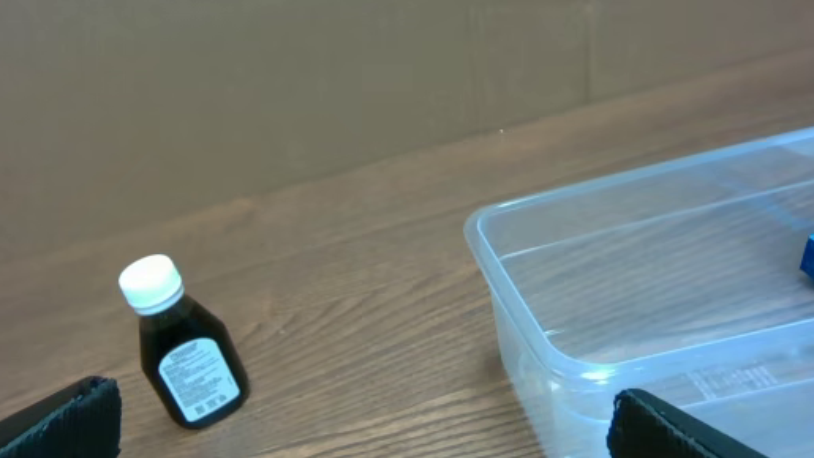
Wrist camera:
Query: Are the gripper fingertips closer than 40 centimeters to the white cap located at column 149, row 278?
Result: yes
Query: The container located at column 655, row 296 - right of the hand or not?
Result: yes
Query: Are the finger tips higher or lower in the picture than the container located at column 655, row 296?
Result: lower
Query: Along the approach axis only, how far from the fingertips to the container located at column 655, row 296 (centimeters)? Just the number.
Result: 20.8
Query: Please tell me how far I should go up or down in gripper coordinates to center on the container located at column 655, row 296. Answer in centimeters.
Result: 11.5 down
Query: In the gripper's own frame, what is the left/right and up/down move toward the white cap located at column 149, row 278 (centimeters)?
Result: 11.6 left and 7.5 down
